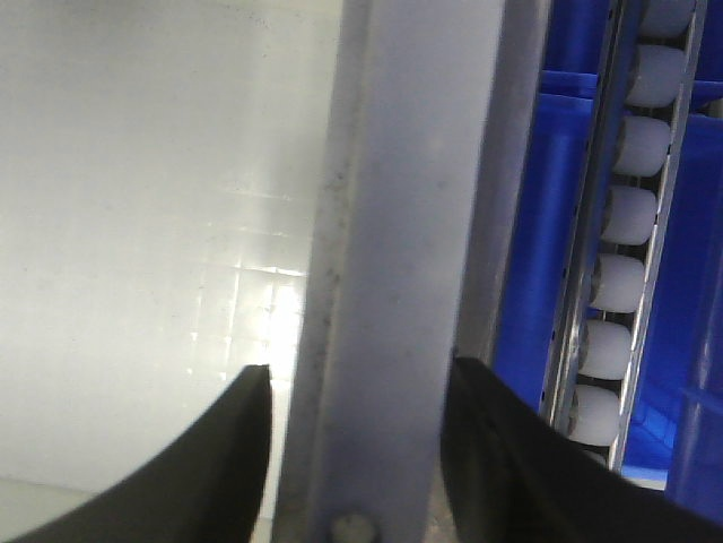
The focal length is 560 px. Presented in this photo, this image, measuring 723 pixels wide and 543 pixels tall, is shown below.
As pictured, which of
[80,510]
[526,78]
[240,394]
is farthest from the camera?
[526,78]

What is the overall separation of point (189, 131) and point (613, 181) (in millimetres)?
219

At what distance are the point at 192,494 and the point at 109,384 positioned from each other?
242 millimetres

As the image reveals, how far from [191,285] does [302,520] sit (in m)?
0.213

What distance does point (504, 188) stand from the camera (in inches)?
10.35

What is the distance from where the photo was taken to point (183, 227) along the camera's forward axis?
0.281 meters

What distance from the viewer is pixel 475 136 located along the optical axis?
0.276 ft

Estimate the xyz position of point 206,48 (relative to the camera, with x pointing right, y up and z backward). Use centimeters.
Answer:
(-7.8, 10.2, -28.0)

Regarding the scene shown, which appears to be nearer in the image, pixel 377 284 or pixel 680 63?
pixel 377 284

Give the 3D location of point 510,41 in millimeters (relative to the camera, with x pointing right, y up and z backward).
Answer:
(69, 99, -261)

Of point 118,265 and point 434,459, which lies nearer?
point 434,459

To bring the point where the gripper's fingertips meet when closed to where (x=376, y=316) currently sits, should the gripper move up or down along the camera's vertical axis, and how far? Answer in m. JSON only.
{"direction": "up", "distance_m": 0.020}

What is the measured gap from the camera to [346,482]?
0.082 metres

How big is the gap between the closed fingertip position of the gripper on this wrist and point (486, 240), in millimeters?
158

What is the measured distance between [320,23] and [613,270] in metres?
0.189

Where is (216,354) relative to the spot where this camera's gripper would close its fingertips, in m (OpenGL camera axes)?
(-0.073, -0.020, -0.159)

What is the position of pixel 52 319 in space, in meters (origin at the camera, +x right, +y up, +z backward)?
(-0.156, -0.033, -0.284)

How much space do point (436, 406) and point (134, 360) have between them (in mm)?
236

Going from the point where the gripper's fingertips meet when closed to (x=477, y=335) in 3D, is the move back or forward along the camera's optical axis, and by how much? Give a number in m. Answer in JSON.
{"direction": "forward", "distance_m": 0.141}

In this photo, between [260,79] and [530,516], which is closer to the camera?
[530,516]

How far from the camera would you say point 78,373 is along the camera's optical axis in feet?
0.933

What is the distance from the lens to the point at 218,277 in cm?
27.9

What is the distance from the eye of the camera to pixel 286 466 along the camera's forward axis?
0.284 feet

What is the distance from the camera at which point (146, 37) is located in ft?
0.917

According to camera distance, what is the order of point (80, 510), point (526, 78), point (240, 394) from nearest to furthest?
point (80, 510) → point (240, 394) → point (526, 78)

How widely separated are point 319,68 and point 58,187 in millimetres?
147

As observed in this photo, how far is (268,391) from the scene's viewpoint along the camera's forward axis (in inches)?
4.09
